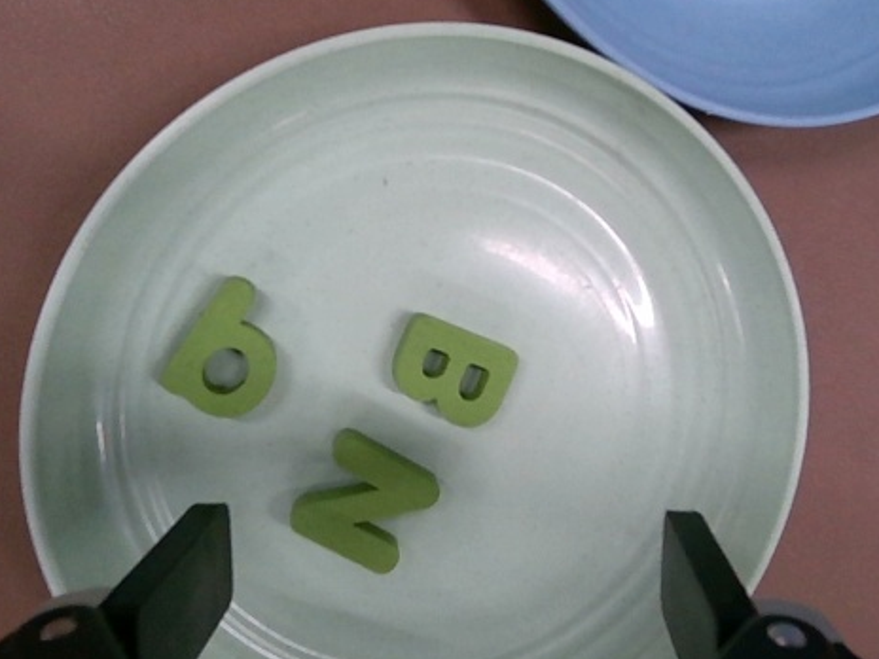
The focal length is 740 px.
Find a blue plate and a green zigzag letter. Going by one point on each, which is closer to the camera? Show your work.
Blue plate: at (768, 14), depth: about 21.9 cm
Green zigzag letter: at (334, 519), depth: about 19.1 cm
Depths: 19.1 < 21.9
Closer: green zigzag letter
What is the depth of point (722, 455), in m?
0.218
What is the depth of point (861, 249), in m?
0.239
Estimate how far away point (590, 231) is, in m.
0.209
